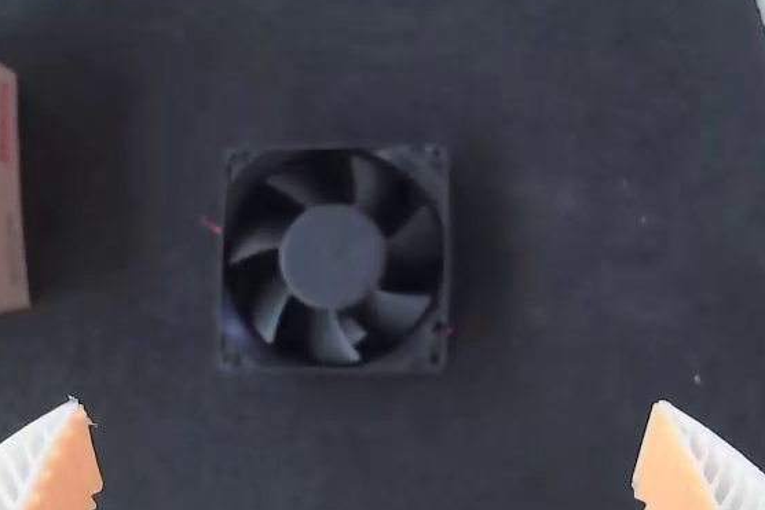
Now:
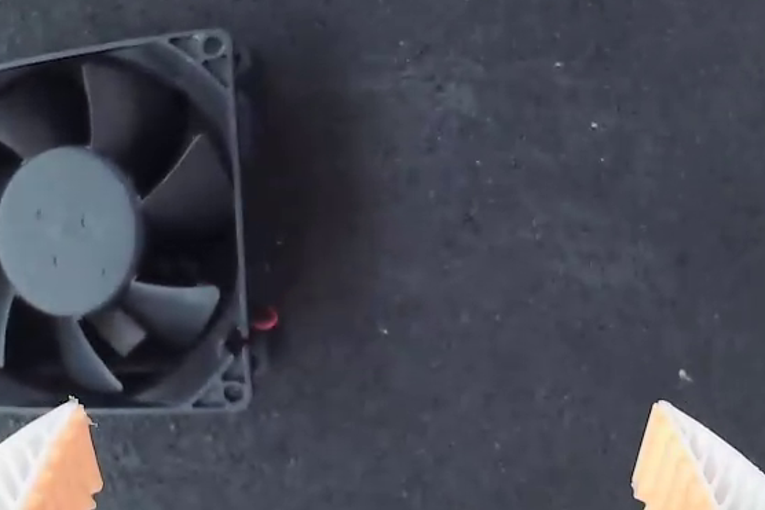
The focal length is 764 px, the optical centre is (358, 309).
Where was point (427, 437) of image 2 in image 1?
[540, 419]
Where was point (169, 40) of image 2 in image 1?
[410, 148]
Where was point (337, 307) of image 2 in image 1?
[489, 329]
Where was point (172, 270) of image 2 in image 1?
[401, 286]
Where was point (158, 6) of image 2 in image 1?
[382, 126]
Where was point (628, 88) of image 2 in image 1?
[668, 199]
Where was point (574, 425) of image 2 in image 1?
[633, 415]
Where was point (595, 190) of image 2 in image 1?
[647, 262]
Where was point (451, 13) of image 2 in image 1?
[564, 149]
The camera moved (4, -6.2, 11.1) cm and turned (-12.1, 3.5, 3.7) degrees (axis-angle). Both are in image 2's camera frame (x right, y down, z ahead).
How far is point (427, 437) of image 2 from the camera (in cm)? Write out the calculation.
Match in image 1: (540, 419)
Lens distortion: small
Corrected for the turn = (540, 419) rotated by (12.1, -3.5, -3.7) degrees = (492, 246)
Parallax in y = 246 − 437 = -191 px
Pixels from centre = 246 − 309 = -63 px
Depth = (focal length × move down − pixels from centre × move ahead) / parallax = (764 × (-6.2) − (-63) × 11.1) / (-191) = (-4736.8 − (-699.3)) / (-191) = -4037.5 / (-191) = 21.1 cm
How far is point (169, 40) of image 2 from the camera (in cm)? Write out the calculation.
Match in image 1: (410, 148)
Lens distortion: too large to triangulate
Depth by eye ≈ 16.3 cm
